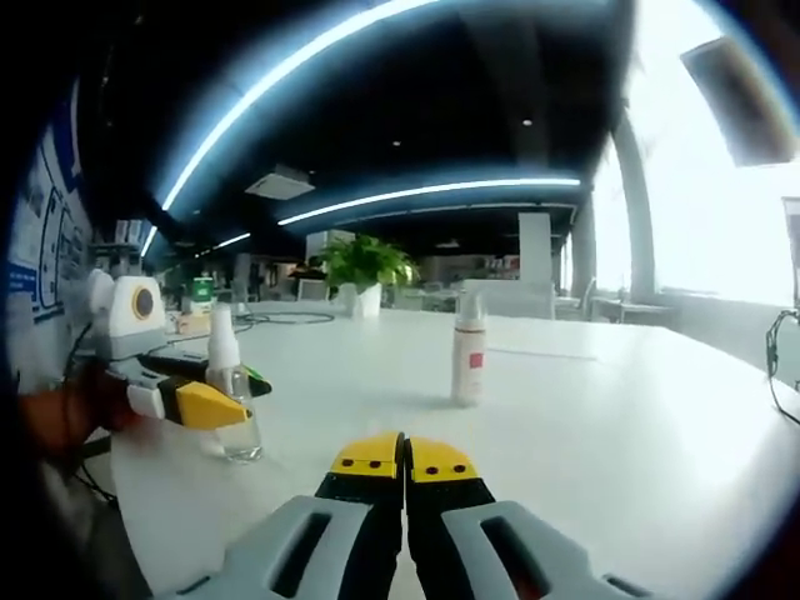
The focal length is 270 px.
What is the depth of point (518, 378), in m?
0.34
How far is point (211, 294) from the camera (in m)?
0.69
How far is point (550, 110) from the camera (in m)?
1.82
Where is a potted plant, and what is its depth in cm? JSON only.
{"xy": [363, 263], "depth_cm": 90.6}
